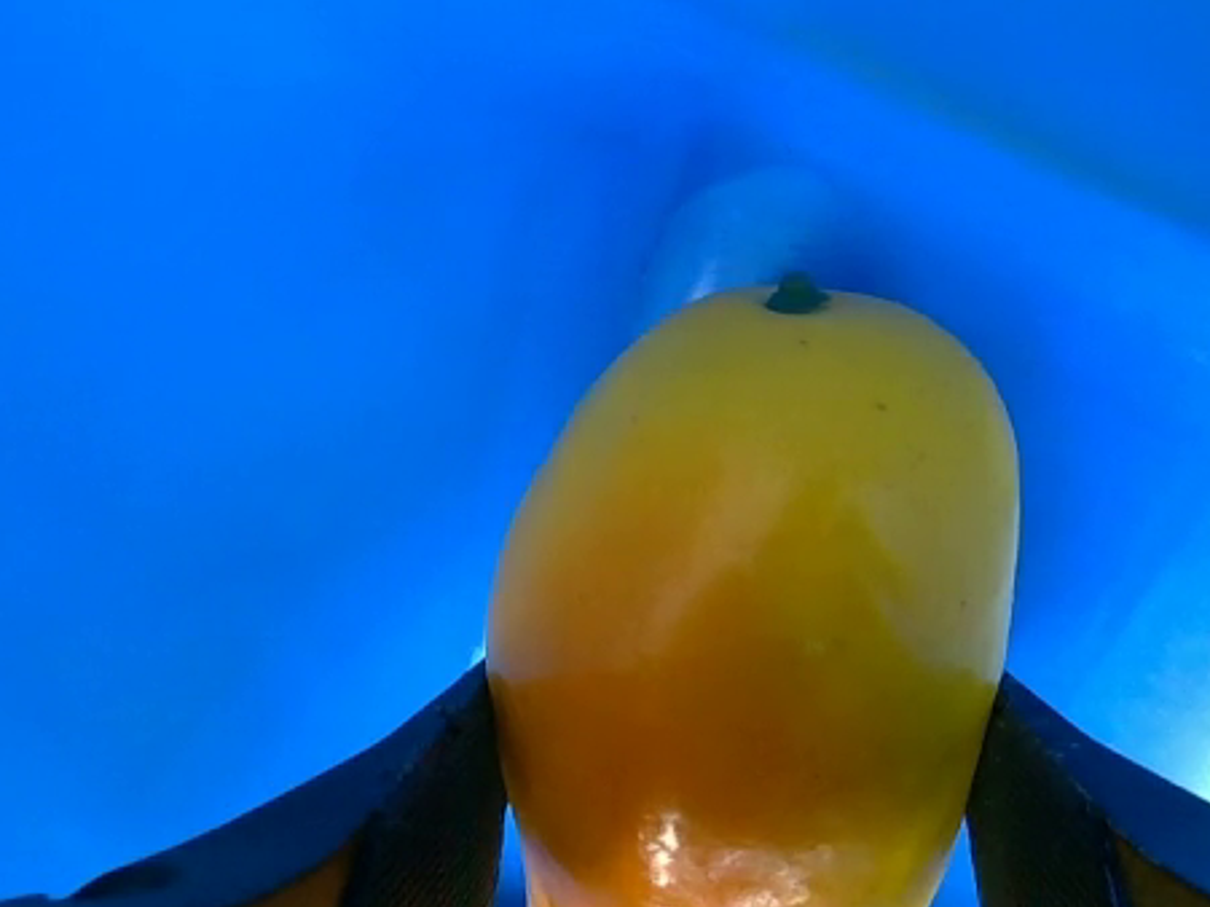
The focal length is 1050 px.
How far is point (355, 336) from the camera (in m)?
0.16
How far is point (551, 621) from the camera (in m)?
0.12
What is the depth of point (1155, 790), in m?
0.09
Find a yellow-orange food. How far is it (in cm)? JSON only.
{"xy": [755, 578], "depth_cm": 11.2}
